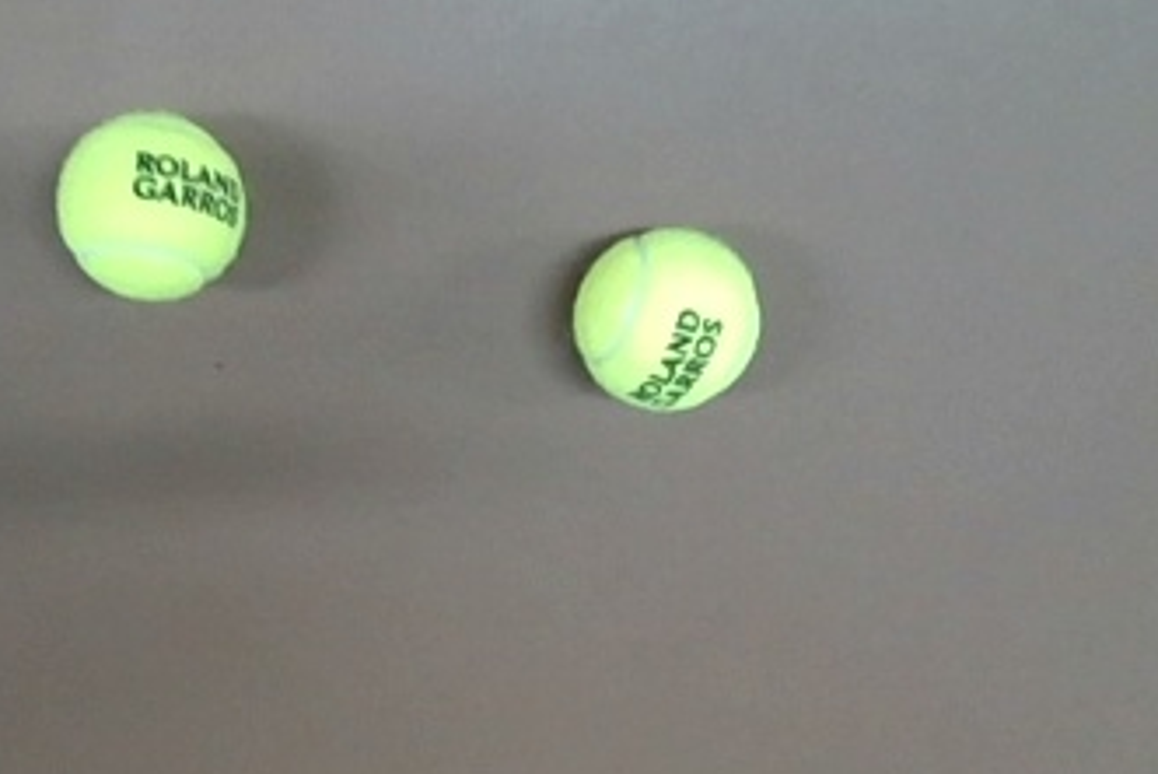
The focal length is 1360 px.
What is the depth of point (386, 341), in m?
0.551
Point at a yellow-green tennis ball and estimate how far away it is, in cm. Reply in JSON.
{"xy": [148, 183], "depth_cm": 47.1}
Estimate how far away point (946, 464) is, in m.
0.565
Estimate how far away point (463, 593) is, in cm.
58.6
